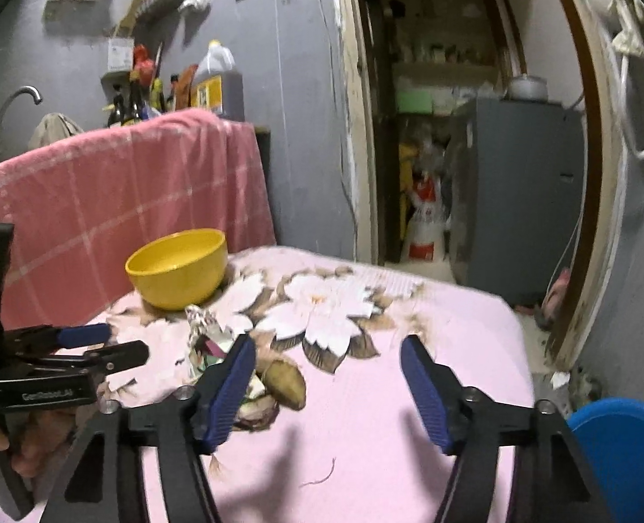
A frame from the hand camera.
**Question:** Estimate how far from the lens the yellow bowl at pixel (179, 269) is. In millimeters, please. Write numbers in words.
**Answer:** two hundred fifty-eight millimetres

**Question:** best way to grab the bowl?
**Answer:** Pinch it gently by the rim with one jaw inside and one outside, keeping it level.

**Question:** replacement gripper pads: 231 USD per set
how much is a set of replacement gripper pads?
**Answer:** A set costs 231 USD.

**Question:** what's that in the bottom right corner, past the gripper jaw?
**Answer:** It's a blue plastic container, like a bucket or tub, only partly in view.

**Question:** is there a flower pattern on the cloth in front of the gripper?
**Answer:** Yes, large white flowers.

